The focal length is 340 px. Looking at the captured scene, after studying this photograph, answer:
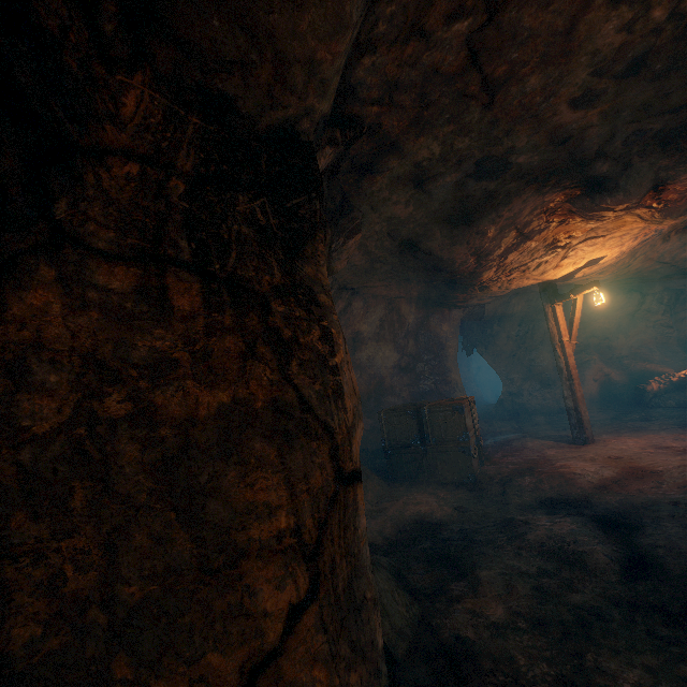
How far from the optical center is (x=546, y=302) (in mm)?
10172

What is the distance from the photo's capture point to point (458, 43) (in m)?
3.07

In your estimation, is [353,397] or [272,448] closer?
[272,448]

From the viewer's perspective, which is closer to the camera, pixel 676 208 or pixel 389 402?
pixel 676 208

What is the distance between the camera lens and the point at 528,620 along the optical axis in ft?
10.2

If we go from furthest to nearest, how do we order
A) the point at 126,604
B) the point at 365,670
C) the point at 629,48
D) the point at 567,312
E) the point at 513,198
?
the point at 567,312 → the point at 513,198 → the point at 629,48 → the point at 365,670 → the point at 126,604

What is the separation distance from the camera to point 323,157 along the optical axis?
144 inches

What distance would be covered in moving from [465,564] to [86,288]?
15.8ft

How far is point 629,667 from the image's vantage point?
2537mm

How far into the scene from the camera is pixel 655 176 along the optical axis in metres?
5.20

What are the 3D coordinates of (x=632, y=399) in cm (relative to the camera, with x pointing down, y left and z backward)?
(255, -1311, -1557)

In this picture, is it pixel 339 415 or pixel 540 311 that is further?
pixel 540 311

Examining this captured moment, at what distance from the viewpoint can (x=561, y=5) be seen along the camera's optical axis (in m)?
2.91

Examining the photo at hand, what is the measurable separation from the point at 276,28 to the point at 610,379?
19.6 metres

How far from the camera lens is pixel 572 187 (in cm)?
559

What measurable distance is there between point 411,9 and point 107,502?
4087 millimetres

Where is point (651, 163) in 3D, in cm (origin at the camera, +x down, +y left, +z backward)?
(-263, -449, -502)

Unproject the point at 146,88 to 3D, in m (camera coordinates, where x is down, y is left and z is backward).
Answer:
(-1.50, 1.16, -2.02)

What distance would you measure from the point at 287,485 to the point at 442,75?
13.0 ft

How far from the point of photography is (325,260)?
3.12m

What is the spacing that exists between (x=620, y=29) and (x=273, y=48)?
3.39 m

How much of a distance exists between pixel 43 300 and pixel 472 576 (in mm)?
4720

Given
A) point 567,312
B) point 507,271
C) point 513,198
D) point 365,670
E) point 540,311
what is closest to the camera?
point 365,670
